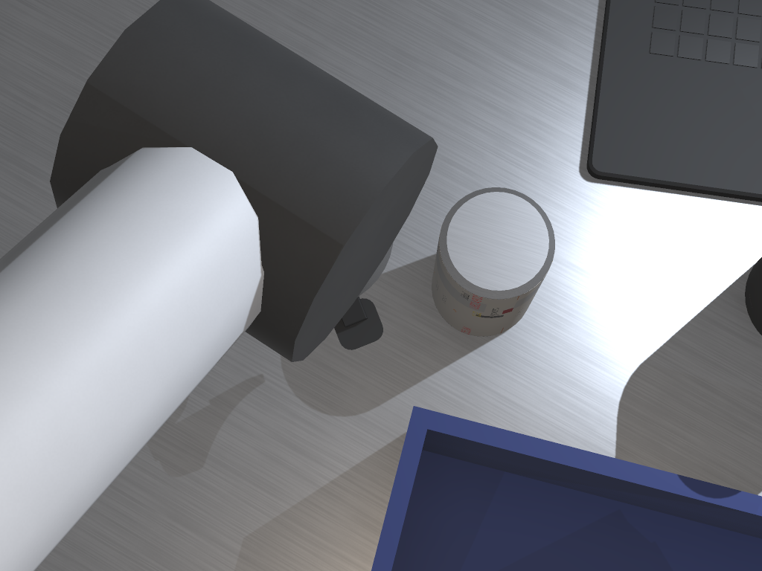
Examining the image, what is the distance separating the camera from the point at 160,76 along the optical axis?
1.464ft

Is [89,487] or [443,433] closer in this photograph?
[89,487]

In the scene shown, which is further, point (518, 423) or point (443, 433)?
point (518, 423)

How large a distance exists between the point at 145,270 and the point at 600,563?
0.468 meters

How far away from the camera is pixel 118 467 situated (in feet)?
1.313

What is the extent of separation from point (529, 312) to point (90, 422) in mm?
477

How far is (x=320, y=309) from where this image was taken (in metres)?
0.464

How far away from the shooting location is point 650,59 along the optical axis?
33.34 inches

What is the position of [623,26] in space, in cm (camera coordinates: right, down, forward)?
(16.6, -17.8, 85.2)

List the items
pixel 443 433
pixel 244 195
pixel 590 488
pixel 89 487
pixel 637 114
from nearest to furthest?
pixel 89 487 < pixel 244 195 < pixel 443 433 < pixel 590 488 < pixel 637 114

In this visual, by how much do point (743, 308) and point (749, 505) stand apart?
0.604ft

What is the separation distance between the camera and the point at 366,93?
0.854m

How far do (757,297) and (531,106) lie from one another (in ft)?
0.647

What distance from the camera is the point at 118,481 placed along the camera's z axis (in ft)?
2.609

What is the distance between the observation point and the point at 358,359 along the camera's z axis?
81.3 centimetres

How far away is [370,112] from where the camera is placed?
463mm

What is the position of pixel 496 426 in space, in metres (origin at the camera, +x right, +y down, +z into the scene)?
(0.075, 0.091, 0.803)

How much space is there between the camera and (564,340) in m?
0.815

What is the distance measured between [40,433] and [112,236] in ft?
0.242

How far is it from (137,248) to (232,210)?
40 mm

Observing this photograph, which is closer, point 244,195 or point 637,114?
point 244,195

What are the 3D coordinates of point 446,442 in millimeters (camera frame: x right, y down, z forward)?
(38, 91, 722)

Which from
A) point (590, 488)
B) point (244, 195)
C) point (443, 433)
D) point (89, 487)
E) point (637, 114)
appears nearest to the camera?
point (89, 487)
